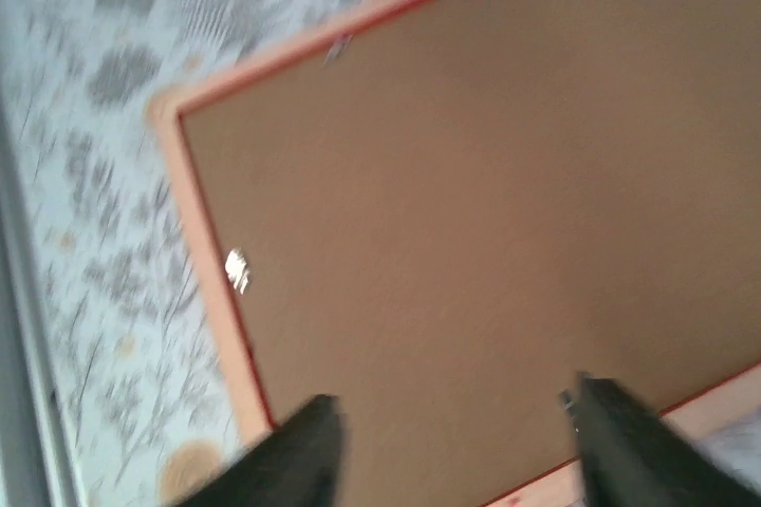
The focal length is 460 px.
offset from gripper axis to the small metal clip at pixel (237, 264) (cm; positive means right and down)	(-13.9, 5.5)
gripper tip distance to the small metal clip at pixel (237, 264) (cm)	23.5
